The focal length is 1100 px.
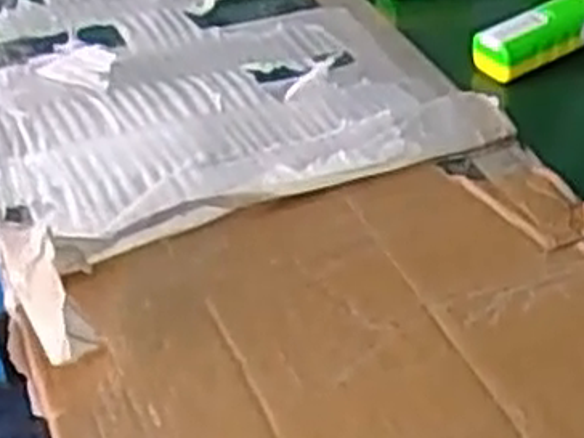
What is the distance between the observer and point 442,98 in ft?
2.369

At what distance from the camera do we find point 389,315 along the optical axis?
0.586 meters

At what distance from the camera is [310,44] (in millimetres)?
774

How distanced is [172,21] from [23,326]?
28.7 cm

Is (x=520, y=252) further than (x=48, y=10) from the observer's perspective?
No

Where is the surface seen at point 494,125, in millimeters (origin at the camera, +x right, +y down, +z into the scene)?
(131, -60, 703)

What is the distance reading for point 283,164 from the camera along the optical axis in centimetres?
66.8

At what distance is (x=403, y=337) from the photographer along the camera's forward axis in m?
0.577

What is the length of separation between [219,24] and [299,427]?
13.94 inches

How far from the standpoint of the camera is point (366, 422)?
0.530 metres

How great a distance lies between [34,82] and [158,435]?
29.7cm

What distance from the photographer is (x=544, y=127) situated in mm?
797

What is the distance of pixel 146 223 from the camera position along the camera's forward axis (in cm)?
62.4

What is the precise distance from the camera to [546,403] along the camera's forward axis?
530 mm

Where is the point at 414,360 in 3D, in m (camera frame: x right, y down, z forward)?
(0.064, 0.073, 0.565)

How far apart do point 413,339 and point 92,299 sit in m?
0.169

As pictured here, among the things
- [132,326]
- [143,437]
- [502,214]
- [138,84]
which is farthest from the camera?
[138,84]

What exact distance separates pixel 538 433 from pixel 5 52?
0.439m

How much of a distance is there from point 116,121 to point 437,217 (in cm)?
21.1

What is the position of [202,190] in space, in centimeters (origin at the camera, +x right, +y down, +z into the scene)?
(-4.9, -1.6, 64.6)

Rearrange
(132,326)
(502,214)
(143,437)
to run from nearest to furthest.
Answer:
(143,437), (132,326), (502,214)

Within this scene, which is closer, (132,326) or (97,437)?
(97,437)

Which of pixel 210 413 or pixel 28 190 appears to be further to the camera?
pixel 28 190
